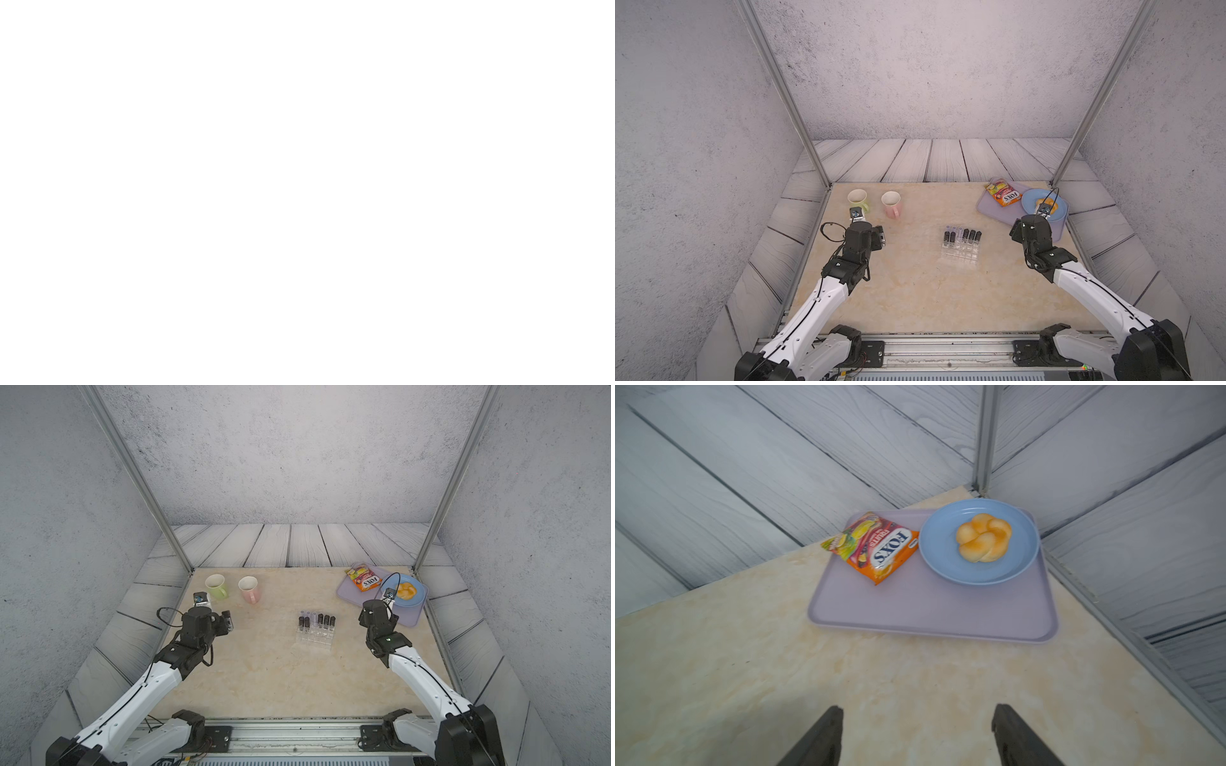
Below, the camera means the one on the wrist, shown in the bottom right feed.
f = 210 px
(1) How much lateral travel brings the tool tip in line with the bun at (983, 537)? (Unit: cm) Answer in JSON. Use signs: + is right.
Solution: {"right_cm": 9.9}
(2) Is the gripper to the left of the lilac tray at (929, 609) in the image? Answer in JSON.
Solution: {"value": true}
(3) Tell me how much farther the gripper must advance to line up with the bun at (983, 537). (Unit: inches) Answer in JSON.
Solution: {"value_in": 10.6}
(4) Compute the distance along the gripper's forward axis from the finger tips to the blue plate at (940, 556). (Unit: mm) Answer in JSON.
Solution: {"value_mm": 281}
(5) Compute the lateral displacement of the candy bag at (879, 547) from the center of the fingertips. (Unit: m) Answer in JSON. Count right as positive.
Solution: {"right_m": -0.067}
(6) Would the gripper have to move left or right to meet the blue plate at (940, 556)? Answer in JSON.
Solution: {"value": "right"}
